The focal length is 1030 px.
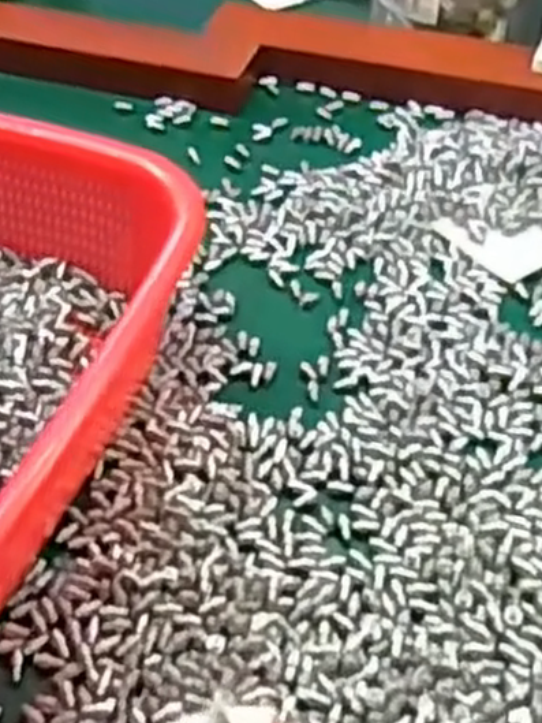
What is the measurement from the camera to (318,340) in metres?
0.442

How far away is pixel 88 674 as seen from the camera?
1.091 ft

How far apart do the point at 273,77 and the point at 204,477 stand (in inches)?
11.34

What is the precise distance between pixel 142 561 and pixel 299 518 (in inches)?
2.34

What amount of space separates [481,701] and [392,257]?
0.701 feet

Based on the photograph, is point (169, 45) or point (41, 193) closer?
point (41, 193)

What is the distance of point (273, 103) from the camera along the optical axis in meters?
0.580

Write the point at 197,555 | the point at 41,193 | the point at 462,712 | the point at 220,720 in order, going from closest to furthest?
the point at 220,720 → the point at 462,712 → the point at 197,555 → the point at 41,193

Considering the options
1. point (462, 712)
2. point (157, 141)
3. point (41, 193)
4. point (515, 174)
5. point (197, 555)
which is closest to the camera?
point (462, 712)

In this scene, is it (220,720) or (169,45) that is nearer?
(220,720)

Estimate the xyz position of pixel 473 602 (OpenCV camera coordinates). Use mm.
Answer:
(66, 79, 353)

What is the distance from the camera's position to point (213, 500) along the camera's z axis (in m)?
0.378

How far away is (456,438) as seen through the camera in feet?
1.328

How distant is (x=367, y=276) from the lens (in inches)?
18.52

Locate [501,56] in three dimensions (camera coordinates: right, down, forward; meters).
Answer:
(0.125, -0.166, 0.563)

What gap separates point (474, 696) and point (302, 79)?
0.371m

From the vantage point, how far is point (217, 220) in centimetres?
49.5

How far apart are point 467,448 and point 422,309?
0.252 ft

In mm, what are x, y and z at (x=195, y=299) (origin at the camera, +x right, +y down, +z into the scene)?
(-34, -28, 458)

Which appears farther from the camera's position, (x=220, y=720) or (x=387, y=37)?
(x=387, y=37)

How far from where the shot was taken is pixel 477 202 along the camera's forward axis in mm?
496

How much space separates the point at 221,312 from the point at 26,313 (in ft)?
0.279

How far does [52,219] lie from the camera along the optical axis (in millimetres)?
461
